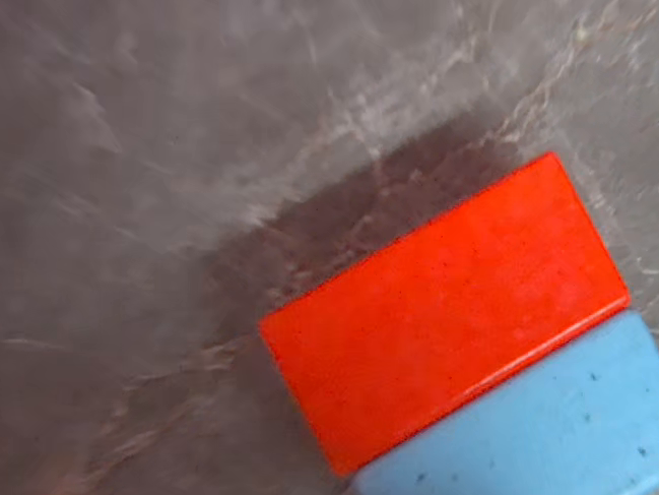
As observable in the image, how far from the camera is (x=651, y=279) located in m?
0.14

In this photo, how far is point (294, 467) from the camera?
0.479 feet

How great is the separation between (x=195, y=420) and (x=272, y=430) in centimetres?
1.6

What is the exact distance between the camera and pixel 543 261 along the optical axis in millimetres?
115

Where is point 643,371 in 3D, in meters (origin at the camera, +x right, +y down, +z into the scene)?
(0.055, 0.020, 0.110)

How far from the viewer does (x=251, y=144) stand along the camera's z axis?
0.519ft

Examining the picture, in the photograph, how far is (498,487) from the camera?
111mm

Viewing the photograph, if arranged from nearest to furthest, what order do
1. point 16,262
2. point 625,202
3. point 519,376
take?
point 519,376
point 625,202
point 16,262

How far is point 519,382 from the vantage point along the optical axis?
0.11 m

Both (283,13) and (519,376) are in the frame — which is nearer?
(519,376)

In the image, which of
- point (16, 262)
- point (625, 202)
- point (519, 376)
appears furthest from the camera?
point (16, 262)

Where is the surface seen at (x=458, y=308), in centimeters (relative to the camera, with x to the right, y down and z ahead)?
(2.3, 1.0, 11.6)

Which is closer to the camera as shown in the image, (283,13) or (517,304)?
(517,304)

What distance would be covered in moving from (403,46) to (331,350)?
0.07 m

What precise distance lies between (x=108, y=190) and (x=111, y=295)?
0.83 inches

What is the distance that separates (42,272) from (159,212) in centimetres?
2.7

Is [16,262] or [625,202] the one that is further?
[16,262]

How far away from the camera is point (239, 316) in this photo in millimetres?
153

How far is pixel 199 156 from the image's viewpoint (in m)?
0.16

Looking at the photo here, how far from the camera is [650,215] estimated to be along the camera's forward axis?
0.462ft

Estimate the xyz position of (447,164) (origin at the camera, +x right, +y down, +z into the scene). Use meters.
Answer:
(0.027, -0.016, 0.150)
